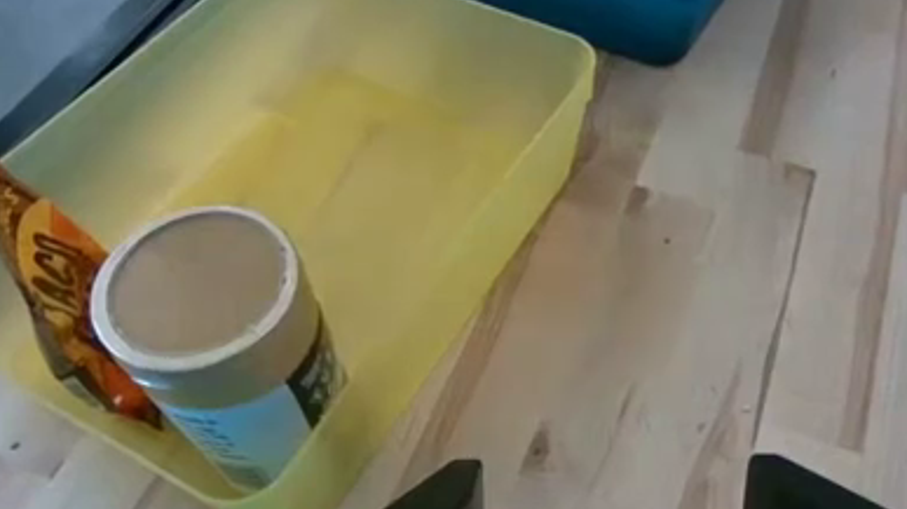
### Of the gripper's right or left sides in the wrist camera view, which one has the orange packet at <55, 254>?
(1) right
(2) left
2

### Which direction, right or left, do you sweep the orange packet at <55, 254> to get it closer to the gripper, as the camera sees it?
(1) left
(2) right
2

